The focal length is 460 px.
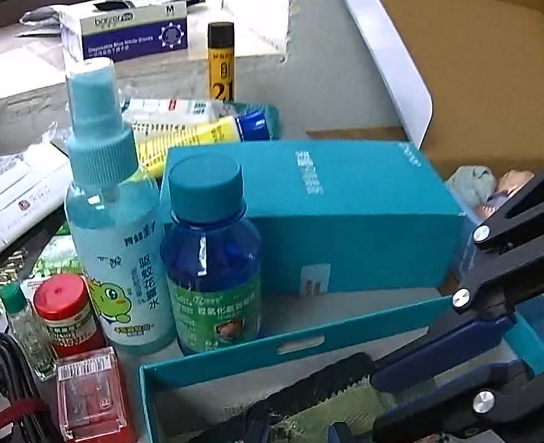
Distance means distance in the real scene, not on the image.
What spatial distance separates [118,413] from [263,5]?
532 mm

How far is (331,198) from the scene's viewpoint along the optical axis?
0.796 ft

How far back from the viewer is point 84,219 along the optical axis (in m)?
0.177

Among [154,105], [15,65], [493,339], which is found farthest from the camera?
[15,65]

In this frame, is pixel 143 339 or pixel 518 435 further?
pixel 143 339

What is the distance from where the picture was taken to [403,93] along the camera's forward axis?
1.187 feet

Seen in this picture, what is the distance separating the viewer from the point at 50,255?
274 millimetres

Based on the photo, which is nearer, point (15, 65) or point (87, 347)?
point (87, 347)

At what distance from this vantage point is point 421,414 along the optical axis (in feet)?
0.445

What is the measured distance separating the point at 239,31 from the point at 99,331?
0.509 meters

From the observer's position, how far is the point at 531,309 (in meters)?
0.243

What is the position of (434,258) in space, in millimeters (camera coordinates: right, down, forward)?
(93, 19, 255)

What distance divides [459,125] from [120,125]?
1.038 ft

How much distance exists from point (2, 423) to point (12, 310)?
1.98 inches

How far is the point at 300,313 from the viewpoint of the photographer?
24.9 centimetres

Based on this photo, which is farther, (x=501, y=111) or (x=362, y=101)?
(x=362, y=101)

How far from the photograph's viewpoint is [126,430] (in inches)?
6.96

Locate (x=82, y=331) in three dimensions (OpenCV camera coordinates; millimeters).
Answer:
(-92, 49, 205)

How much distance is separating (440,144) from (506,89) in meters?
0.136

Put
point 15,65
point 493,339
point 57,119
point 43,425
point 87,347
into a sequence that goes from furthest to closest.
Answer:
point 15,65
point 57,119
point 87,347
point 43,425
point 493,339

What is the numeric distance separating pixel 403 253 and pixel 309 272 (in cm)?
5.3

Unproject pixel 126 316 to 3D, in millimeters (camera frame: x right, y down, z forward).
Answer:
(-67, 42, 204)

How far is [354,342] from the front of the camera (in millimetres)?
184
